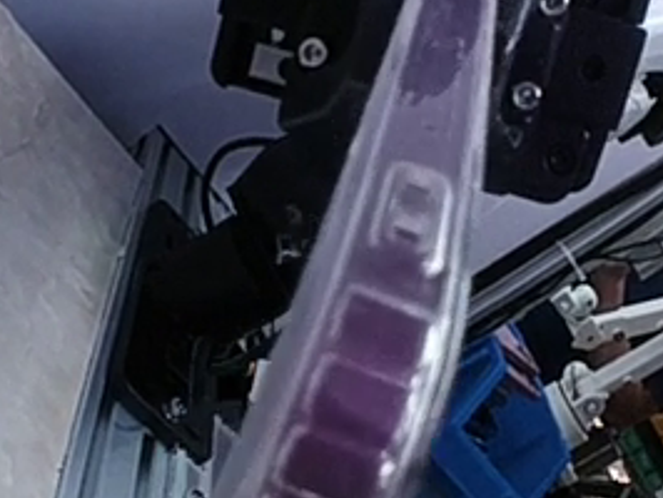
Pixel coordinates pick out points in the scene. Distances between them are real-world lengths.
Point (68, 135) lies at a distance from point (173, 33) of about 15.8 centimeters.
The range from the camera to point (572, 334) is 129.4 centimeters.
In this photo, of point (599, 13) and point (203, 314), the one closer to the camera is point (599, 13).
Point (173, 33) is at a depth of 63.7 centimeters.
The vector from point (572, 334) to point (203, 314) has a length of 93.3 centimeters.
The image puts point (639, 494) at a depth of 372.4 centimeters.
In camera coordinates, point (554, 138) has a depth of 20.1 centimeters.
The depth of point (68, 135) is 51.6 centimeters.
